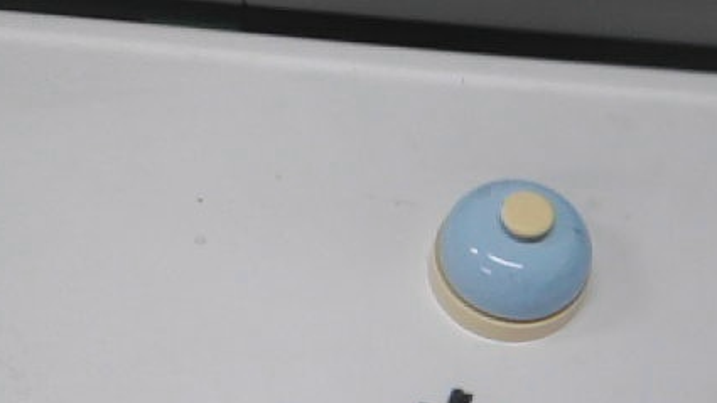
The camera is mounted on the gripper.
Range to the bell? Round it. Answer: Approximately 30 cm.
Determine whether the bell is narrower than 13 cm. Return a boolean. Answer: True
